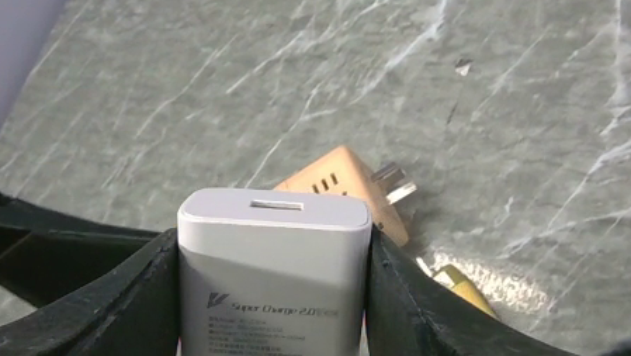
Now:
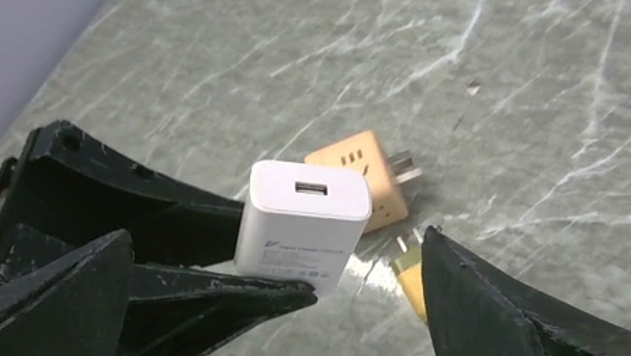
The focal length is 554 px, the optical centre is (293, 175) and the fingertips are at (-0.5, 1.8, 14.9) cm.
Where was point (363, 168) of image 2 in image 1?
[341, 194]
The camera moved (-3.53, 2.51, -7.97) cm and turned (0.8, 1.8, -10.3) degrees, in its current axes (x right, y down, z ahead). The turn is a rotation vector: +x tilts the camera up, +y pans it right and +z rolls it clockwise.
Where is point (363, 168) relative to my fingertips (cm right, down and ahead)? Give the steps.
Match in image 1: (341, 194)
Lens distortion: small
With the camera's turn undone = (341, 194) rotated by (-0.8, -1.8, 10.3) degrees = (319, 208)
Parallax in x = 319 - 363 = -44 px
Pixels from centre = 319 - 293 = 26 px
Depth = (focal length * move right - pixels from centre * move ahead) / parallax = (554 * (-3.53) - 26 * (-7.97)) / (-44) = (-1955.62 - (-207.22)) / (-44) = -1748.4 / (-44) = 39.7 cm
Right of the camera = (x - centre x) * depth / focal length = (363 - 293) * 39.7 / 554 = 5.0 cm
Down from the camera = (y - centre y) * depth / focal length = (168 - 175) * 39.7 / 554 = -0.5 cm
From the fingertips = (right, down, depth) - fingertips = (5.0, -0.5, 39.7) - (-0.5, 1.8, 14.9) = (5.5, -2.3, 24.8) cm
Is that point where the fingertips would close? no
